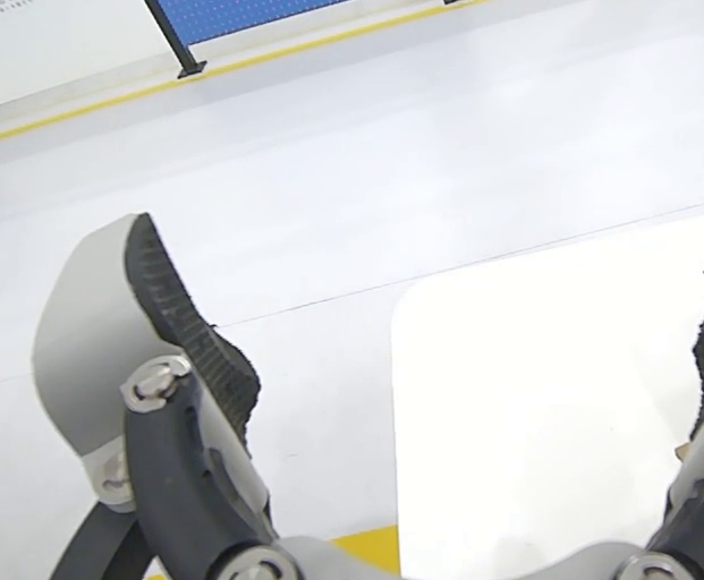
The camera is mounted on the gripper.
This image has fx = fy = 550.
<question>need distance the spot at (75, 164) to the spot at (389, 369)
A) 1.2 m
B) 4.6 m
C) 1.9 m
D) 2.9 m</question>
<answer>C</answer>
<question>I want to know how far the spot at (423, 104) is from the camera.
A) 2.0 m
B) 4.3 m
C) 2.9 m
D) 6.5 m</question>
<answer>A</answer>
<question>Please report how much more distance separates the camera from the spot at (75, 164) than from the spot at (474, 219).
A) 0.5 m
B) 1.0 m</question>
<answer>B</answer>
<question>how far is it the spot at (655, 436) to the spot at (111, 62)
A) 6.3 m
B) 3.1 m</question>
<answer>B</answer>
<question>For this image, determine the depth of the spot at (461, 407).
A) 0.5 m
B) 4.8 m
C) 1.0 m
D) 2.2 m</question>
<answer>A</answer>
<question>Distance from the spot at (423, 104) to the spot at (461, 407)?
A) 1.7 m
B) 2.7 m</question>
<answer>A</answer>
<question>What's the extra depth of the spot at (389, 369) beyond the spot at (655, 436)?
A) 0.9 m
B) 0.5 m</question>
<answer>A</answer>
